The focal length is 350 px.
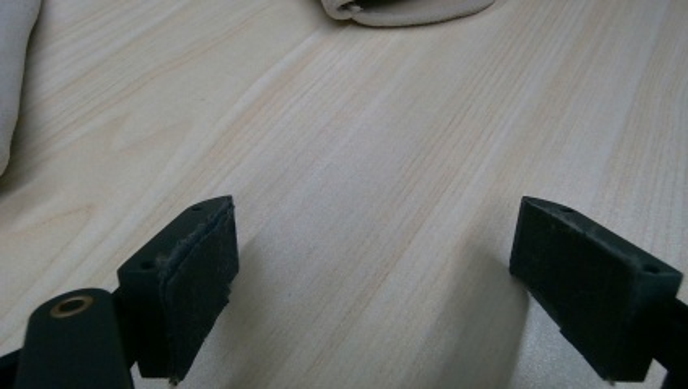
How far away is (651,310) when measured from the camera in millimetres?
58

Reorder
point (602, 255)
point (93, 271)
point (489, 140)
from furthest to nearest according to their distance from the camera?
point (489, 140), point (93, 271), point (602, 255)

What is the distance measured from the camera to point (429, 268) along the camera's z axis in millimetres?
107

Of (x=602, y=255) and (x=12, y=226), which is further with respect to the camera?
(x=12, y=226)

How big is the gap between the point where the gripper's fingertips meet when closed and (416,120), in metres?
0.044

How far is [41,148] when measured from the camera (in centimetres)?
12.6

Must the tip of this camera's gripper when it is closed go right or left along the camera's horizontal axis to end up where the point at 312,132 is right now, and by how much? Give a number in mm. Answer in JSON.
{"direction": "left", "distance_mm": 21}

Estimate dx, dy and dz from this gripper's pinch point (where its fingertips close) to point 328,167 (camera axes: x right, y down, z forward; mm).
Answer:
(-15, -17, 9)

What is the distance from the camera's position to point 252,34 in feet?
0.502

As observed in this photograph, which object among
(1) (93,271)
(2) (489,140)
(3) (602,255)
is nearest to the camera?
(3) (602,255)

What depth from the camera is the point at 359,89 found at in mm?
139

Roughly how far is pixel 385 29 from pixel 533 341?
132mm

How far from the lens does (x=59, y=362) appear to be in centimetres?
4.6

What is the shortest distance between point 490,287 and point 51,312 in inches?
4.05

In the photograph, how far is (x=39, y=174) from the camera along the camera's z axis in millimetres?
121

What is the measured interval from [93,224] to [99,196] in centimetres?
1.0

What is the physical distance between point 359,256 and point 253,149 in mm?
54

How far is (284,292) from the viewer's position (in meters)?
0.104

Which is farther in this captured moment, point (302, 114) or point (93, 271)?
point (302, 114)

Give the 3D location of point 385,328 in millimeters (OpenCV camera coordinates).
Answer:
(12, 38, 99)

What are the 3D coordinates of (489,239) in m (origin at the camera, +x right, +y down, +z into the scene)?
(0.046, 0.014, 0.111)

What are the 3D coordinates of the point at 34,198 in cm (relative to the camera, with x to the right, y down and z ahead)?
(-10.3, 0.1, 11.6)

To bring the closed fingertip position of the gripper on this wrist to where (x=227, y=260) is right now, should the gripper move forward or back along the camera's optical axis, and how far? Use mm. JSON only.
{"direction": "back", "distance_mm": 29}

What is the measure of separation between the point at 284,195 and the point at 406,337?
0.058 meters

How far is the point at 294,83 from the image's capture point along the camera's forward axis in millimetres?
140

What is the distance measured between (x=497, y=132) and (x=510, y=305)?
63 millimetres
